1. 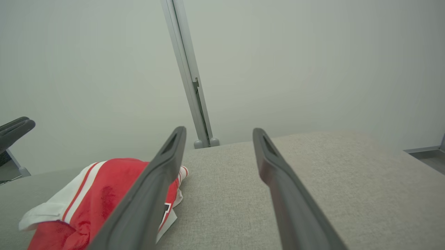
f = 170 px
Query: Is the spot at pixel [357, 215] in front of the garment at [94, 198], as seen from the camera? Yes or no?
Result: No.
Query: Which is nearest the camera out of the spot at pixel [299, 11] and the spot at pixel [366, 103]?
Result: The spot at pixel [299, 11].
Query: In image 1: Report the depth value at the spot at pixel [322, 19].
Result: 53.0 cm.
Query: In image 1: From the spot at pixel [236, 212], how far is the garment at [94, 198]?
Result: 17.1 cm.
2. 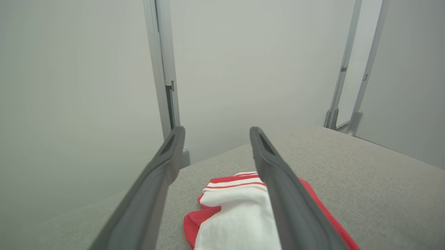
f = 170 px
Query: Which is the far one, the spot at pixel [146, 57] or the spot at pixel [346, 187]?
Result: The spot at pixel [146, 57].
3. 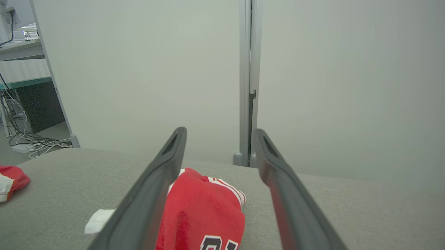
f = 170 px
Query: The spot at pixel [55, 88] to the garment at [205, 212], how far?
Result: 113.6 cm.
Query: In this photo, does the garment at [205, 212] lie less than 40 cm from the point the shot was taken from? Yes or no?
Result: Yes.
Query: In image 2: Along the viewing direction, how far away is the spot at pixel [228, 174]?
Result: 34.0 cm.
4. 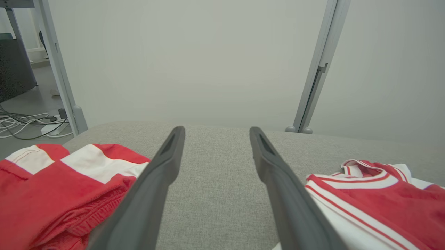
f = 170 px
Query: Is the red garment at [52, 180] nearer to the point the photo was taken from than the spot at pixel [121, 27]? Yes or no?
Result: Yes.
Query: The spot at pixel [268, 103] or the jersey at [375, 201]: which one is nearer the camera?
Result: The jersey at [375, 201].
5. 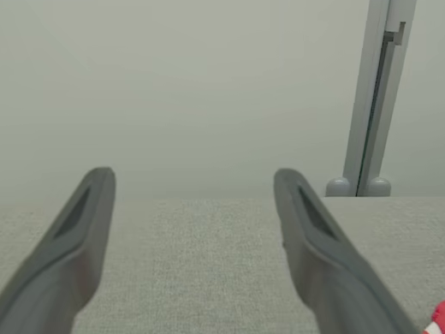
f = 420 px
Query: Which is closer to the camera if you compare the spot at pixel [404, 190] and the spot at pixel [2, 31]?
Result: The spot at pixel [2, 31].
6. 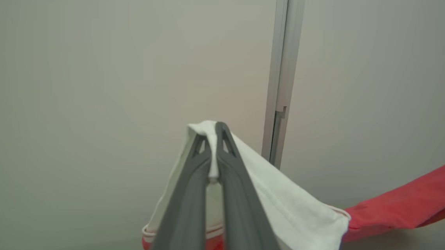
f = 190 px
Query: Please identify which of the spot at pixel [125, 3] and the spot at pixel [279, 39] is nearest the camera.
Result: The spot at pixel [125, 3].
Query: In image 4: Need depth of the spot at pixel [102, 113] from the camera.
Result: 76.2 cm.
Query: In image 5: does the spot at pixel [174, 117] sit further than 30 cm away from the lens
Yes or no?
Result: Yes.
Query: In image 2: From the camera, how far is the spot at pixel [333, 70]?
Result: 92.0 cm.
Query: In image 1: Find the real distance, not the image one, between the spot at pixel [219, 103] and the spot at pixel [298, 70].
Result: 30.7 cm.
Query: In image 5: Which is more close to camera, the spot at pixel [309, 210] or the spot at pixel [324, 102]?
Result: The spot at pixel [309, 210].
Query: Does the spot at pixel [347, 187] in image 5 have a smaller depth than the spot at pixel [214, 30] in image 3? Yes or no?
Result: No.
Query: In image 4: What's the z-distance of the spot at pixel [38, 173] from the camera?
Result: 19.6 cm.
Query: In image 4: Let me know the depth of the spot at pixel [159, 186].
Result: 7.0 cm.
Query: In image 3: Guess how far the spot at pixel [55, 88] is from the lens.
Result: 86.3 cm.
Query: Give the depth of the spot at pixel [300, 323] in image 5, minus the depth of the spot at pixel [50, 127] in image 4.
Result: -72.0 cm.
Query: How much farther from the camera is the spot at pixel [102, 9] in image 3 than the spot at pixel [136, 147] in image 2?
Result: 9.0 cm.
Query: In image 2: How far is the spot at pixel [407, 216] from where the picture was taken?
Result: 24.2 cm.
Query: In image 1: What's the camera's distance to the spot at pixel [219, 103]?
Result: 65.6 cm.
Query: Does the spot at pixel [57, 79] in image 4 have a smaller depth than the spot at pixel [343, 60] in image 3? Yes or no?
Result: No.
